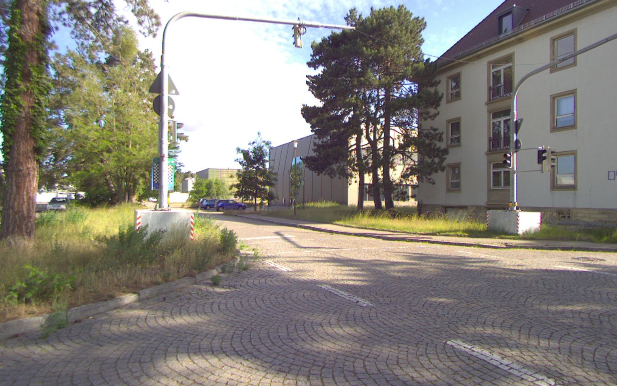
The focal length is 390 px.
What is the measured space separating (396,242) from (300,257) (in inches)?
188

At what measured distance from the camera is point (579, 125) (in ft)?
76.5

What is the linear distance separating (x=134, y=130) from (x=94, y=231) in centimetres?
2681

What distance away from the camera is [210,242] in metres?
8.95

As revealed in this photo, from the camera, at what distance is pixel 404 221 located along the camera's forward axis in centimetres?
1917

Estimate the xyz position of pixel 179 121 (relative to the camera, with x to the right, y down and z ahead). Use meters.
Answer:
(-3.54, -1.87, 10.44)

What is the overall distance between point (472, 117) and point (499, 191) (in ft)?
19.2

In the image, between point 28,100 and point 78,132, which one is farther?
point 78,132

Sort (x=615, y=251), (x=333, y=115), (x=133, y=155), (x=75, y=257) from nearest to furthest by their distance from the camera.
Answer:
1. (x=75, y=257)
2. (x=615, y=251)
3. (x=333, y=115)
4. (x=133, y=155)

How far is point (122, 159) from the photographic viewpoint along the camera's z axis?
116ft

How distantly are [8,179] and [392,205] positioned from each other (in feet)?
119

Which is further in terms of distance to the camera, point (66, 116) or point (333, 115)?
point (66, 116)

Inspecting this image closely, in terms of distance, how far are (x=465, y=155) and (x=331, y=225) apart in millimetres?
15851

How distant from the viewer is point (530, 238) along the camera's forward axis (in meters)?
14.9

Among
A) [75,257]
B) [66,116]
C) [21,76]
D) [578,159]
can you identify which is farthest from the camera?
[66,116]

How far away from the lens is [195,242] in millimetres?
8687

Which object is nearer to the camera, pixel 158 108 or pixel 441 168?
pixel 158 108

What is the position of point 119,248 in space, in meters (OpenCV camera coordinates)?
(-4.04, 1.14, 8.08)

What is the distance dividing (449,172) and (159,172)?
27.4m

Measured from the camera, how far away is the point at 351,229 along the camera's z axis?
18163 mm

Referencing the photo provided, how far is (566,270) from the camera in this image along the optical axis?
8.34m

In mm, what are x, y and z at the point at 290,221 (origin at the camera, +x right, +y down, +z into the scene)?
(-1103, 1658, 23407)

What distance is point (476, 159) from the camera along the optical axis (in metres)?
29.7
